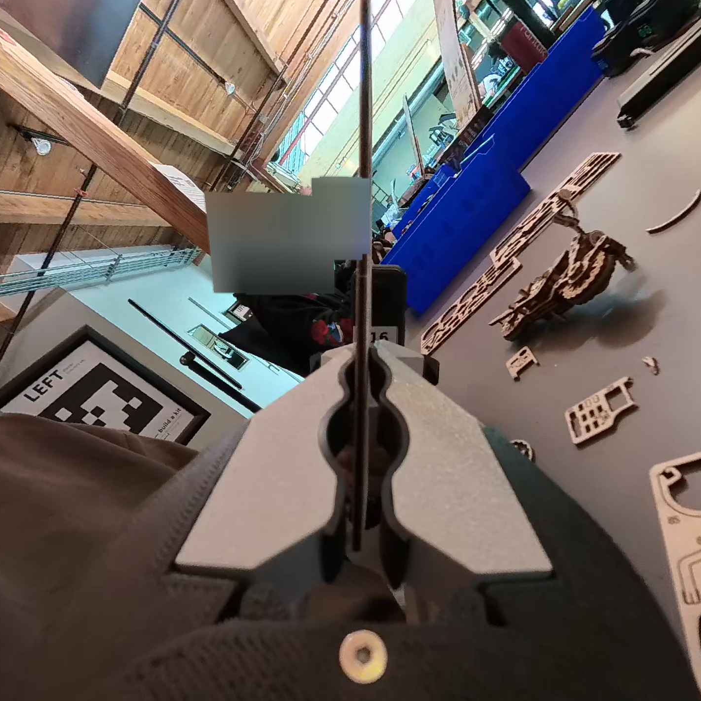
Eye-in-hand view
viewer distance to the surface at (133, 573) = 0.062 metres
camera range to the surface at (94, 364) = 0.825 metres
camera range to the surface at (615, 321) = 0.244 metres
